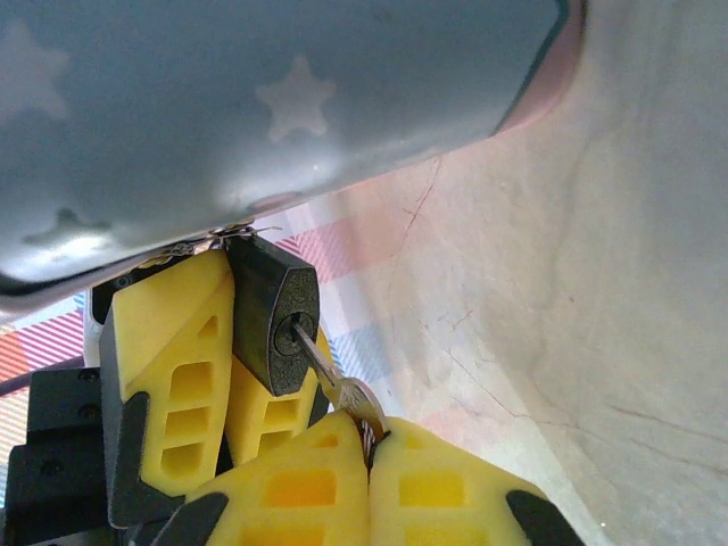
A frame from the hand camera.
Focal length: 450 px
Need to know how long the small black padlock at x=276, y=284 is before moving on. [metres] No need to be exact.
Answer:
0.04 metres
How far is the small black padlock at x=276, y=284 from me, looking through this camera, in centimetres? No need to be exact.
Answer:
9 centimetres
